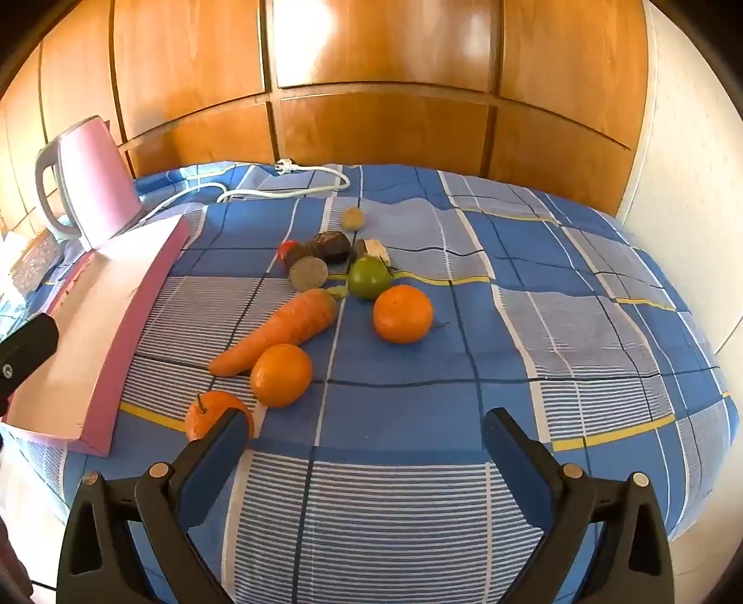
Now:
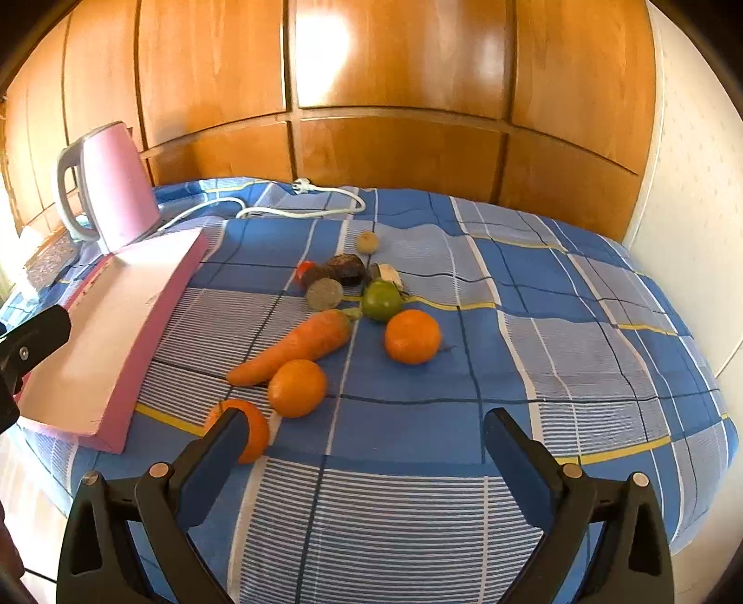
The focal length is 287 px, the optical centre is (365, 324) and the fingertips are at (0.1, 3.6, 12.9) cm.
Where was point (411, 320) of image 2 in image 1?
[400, 297]
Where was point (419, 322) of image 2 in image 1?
[409, 298]
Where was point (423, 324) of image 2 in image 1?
[413, 300]
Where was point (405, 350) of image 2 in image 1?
[395, 328]
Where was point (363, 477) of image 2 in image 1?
[356, 469]
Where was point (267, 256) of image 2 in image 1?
[249, 238]
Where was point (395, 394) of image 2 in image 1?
[386, 377]
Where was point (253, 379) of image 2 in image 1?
[235, 368]
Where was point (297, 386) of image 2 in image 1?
[280, 373]
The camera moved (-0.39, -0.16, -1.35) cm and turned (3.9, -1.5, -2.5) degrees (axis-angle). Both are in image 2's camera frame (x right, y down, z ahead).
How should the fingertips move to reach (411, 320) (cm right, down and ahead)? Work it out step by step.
Same point in image 1: (400, 297)
Lens distortion: small
Without the rotation = (400, 297) rotated by (-3.9, 1.5, 2.5) degrees = (408, 318)
Parallax in x = 408 - 411 = -3 px, too small to triangulate
Depth by eye ≈ 19.8 cm
Right of the camera = (x - centre x) * depth / focal length = (411 - 365) * 19.8 / 287 = 3.2 cm
Down from the camera = (y - centre y) * depth / focal length = (320 - 324) * 19.8 / 287 = -0.3 cm
From the fingertips = (right, down, depth) - fingertips = (3.2, -0.3, 19.8) - (0.1, 3.6, 12.9) = (3.1, -3.9, 6.9) cm
Would the fingertips close on that exact spot? no
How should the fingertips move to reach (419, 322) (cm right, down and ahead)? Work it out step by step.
Same point in image 1: (409, 298)
Lens distortion: small
Without the rotation = (409, 298) rotated by (-3.9, 1.5, 2.5) degrees = (417, 320)
Parallax in x = 417 - 419 = -2 px, too small to triangulate
Depth by eye ≈ 19.6 cm
Right of the camera = (x - centre x) * depth / focal length = (419 - 365) * 19.6 / 287 = 3.7 cm
Down from the camera = (y - centre y) * depth / focal length = (322 - 324) * 19.6 / 287 = -0.1 cm
From the fingertips = (right, down, depth) - fingertips = (3.7, -0.1, 19.6) - (0.1, 3.6, 12.9) = (3.6, -3.7, 6.7) cm
Would the fingertips close on that exact spot? no
